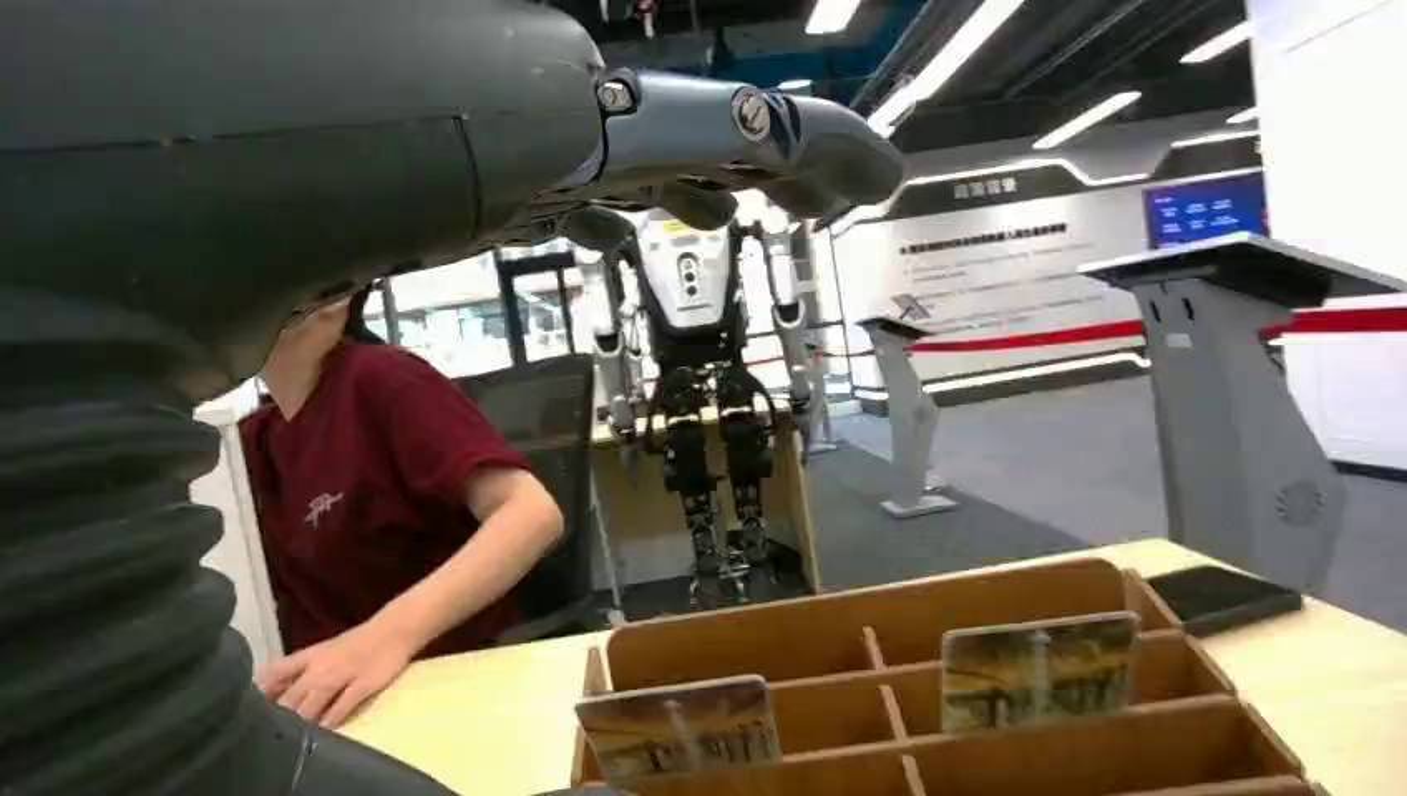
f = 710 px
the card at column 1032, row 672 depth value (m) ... 0.197
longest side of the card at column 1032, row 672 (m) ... 0.053
